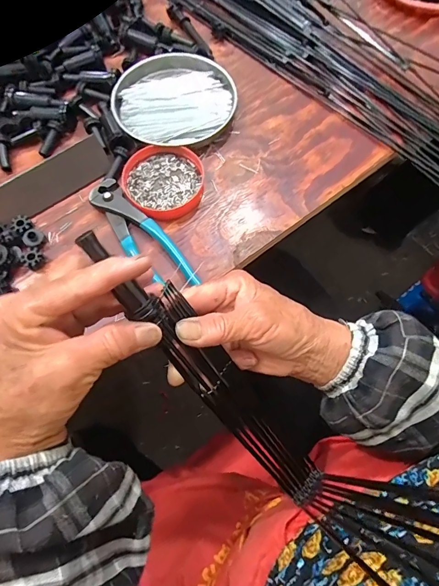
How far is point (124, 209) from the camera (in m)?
0.33
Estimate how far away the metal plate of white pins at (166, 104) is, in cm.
39.8
